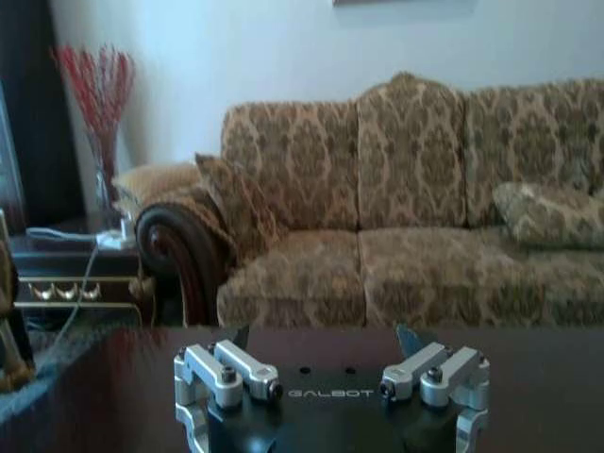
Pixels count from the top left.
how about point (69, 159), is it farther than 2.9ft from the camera Yep
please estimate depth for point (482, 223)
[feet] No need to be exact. 5ft
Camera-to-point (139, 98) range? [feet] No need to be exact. 7ft
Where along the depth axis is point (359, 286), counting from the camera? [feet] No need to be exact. 4ft
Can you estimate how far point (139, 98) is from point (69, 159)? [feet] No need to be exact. 2ft
